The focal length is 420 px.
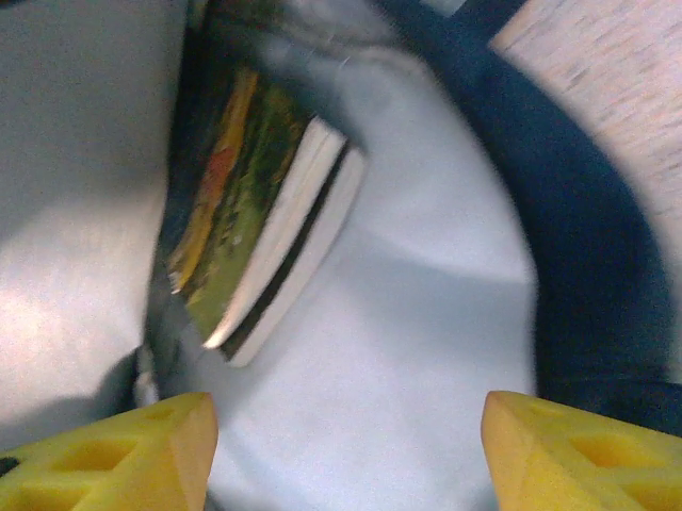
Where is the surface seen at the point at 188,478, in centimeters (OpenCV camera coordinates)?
(-2.9, 4.2, 7.9)

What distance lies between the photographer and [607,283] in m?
0.15

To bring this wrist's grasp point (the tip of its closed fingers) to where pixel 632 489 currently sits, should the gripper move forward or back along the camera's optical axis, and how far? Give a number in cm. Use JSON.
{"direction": "back", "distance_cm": 3.6}

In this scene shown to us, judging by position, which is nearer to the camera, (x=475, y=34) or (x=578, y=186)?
(x=578, y=186)

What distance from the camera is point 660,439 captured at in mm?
67

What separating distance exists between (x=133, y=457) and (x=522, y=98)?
18.8cm

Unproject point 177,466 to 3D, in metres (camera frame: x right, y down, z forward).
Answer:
(-0.030, 0.037, 0.074)

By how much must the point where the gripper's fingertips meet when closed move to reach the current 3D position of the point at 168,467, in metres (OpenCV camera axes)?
(-0.031, 0.001, -0.022)

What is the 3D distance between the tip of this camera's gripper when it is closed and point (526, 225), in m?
0.12

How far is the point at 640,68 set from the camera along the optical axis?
15.0cm

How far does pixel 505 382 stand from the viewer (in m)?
0.17

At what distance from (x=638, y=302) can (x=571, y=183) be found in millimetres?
51

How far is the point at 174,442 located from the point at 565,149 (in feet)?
0.56

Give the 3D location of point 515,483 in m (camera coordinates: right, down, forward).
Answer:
(0.032, 0.042, 0.077)

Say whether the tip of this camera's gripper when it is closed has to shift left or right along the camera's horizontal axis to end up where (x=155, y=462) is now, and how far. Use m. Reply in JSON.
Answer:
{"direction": "left", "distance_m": 0.031}

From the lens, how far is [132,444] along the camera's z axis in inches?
2.73

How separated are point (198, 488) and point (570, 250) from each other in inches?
5.98

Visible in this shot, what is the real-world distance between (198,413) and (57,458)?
0.96 inches

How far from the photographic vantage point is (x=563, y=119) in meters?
0.17

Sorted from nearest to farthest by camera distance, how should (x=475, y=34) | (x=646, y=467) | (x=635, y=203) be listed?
(x=646, y=467) → (x=635, y=203) → (x=475, y=34)

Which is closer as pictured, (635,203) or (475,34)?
(635,203)

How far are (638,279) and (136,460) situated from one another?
0.539 feet

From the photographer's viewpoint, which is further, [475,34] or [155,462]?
[475,34]

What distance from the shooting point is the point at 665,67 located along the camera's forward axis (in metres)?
0.14

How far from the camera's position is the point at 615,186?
15.5 centimetres

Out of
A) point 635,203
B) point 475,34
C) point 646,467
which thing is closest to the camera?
point 646,467

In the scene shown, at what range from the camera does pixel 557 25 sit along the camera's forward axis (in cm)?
16.9
